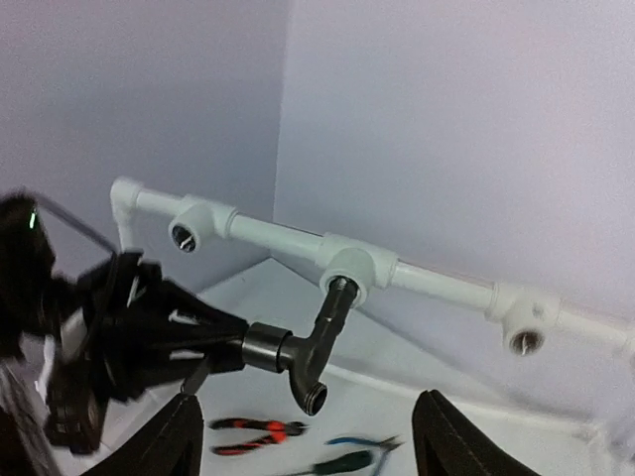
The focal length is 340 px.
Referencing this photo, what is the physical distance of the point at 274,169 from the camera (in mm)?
848

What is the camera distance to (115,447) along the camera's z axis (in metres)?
0.420

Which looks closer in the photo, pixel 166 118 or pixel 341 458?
pixel 341 458

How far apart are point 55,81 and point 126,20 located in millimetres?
151

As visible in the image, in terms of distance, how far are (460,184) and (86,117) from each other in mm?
646

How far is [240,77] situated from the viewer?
0.651 metres

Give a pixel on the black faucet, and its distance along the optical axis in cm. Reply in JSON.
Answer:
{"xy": [310, 349], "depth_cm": 19.7}

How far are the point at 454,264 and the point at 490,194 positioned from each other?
0.157 m

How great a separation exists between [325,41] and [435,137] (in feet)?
1.002

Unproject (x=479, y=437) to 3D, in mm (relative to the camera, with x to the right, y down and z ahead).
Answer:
(40, 47, 65)

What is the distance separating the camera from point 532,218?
1.619ft

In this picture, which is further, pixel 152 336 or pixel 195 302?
pixel 195 302

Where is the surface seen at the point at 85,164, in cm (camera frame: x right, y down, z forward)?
(-37.5, -12.4, 47.6)

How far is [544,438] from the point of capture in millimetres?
483

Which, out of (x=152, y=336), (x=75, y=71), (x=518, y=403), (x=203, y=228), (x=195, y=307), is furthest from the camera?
(x=518, y=403)

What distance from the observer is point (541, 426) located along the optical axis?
1.662 feet

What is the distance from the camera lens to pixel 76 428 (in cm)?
12.0

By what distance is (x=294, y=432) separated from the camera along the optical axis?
49.9cm
